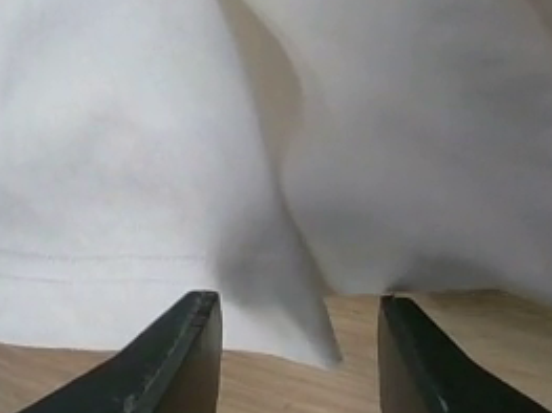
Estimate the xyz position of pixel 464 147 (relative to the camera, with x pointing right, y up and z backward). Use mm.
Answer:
(27, 8, -118)

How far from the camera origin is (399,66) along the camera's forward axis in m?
0.119

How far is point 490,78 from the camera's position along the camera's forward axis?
110 millimetres

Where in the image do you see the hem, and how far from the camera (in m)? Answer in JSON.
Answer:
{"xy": [296, 315], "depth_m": 0.154}

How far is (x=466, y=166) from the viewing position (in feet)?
0.390

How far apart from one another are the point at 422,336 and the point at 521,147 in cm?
3.0

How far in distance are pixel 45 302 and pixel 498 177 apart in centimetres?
12.3

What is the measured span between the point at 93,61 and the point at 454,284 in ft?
0.260

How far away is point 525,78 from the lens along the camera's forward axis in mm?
107

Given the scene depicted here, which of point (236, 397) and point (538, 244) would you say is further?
point (236, 397)

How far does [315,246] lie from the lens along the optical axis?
15.0 centimetres

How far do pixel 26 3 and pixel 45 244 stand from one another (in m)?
0.057

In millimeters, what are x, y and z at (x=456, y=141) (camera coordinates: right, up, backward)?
(26, 9, -118)

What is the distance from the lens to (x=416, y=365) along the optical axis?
0.104 metres

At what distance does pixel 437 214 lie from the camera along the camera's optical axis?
127mm

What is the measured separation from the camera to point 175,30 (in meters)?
0.141

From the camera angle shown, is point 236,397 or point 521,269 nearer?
point 521,269

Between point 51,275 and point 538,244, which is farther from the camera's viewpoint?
point 51,275
